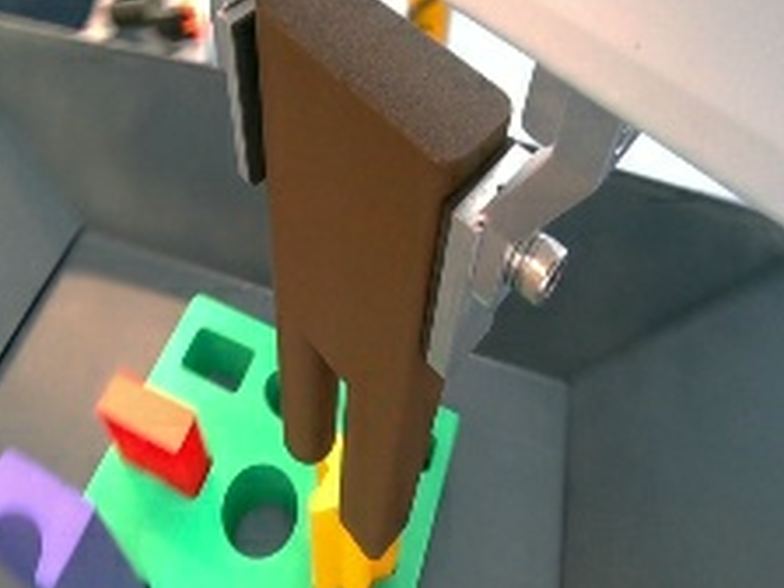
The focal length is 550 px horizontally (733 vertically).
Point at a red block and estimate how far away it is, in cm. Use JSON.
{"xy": [155, 432], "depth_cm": 34.6}
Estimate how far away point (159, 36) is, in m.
0.487
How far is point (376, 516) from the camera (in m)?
0.194
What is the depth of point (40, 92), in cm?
49.5
